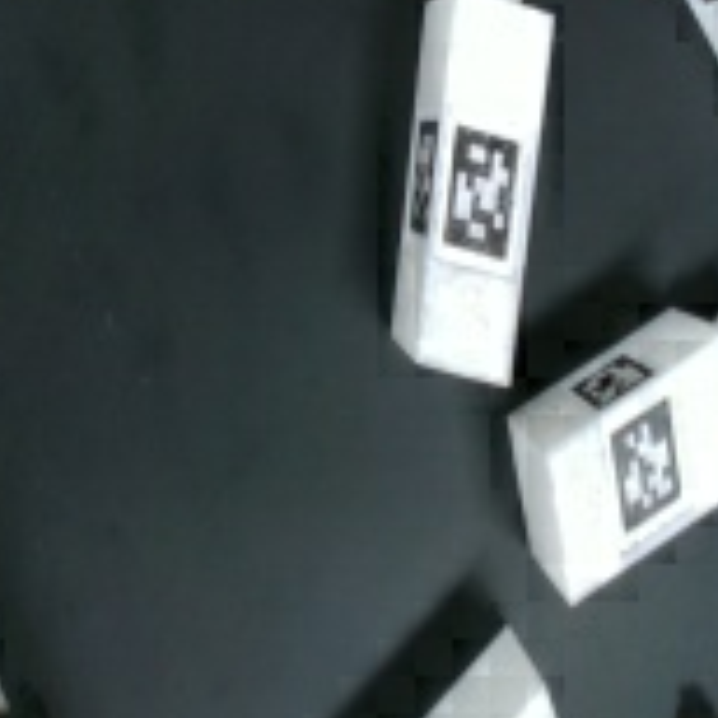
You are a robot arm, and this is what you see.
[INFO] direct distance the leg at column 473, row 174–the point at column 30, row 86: 13.5 centimeters.
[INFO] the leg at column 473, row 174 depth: 22.0 centimeters.
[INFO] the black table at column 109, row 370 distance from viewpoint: 23.2 centimeters.
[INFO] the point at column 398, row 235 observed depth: 24.8 centimeters.
